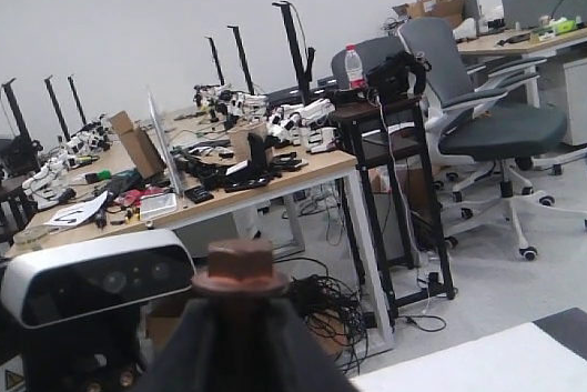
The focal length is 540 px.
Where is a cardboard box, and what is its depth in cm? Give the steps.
Pixel: (447, 8)
Edge pixels: (404, 4), (462, 11)
Size in the image = √((462 - 404)² + (11 - 4)²) = 58 px
True size ≈ 43.7 cm
Depth = focal length · true size / size in the image = 540 · 43.7 / 58 = 406.9 cm
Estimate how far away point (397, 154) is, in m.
2.114
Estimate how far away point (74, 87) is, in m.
4.091
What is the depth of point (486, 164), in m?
2.841
